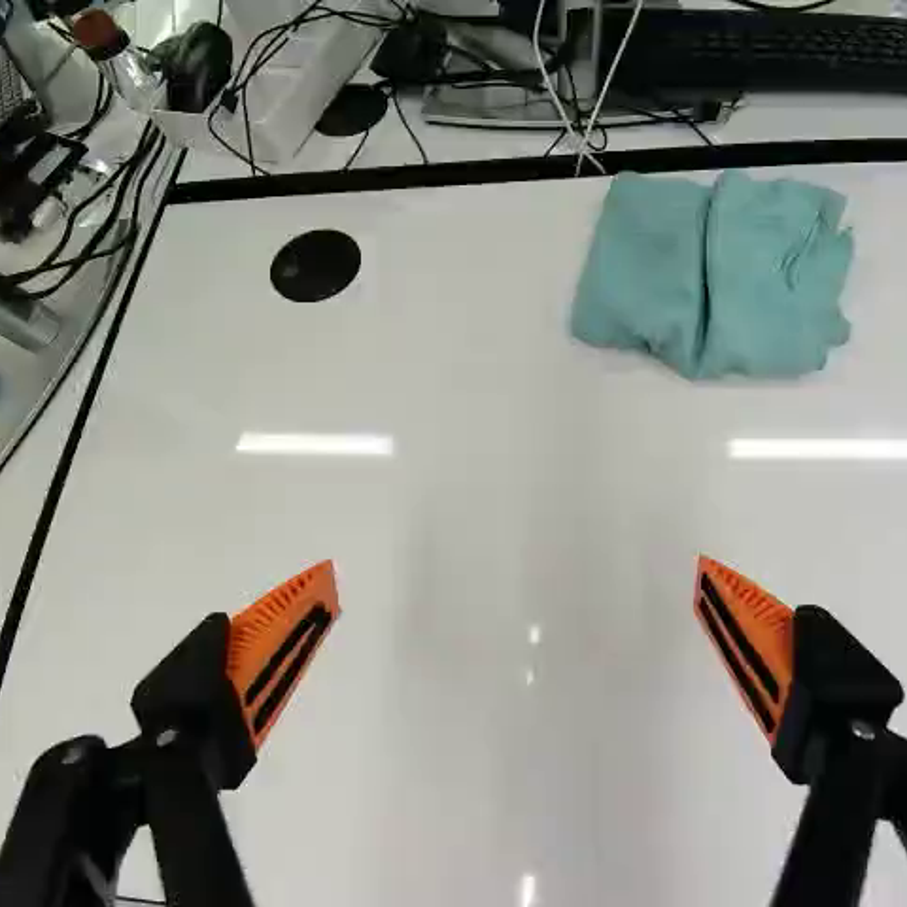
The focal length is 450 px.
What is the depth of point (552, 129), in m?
0.469
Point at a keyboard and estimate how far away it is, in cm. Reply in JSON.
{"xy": [838, 53], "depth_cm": 43.8}
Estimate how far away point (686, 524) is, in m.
0.325
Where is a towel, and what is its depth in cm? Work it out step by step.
Pixel: (713, 276)
Edge pixels: (579, 274), (847, 274)
Size in pixels = 847 - 579 = 268 px
Real size ~ 22.5 cm
Depth = focal length * real size / size in pixels = 450 * 22.5 / 268 = 37.8 cm
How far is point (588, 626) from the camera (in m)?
0.305
